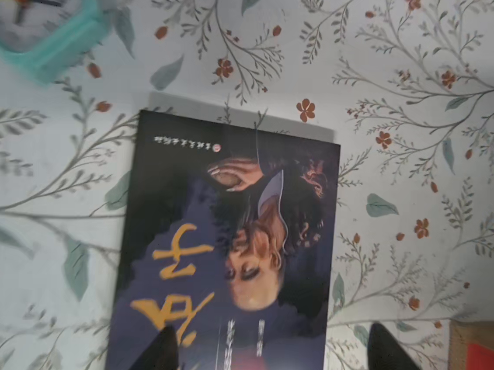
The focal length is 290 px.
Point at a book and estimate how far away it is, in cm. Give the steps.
Position in the image: (225, 270)
Edge pixels: (118, 268), (328, 292)
Size in the image = √((328 − 118)² + (292 − 268)²) = 211 px
Real size ≈ 14.7 cm
Depth = focal length × real size / size in the image = 290 × 14.7 / 211 = 20.2 cm
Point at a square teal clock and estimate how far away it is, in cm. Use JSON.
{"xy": [30, 8], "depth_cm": 16.7}
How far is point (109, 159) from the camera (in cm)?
19.9
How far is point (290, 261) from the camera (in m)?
0.215
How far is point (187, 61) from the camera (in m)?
0.215
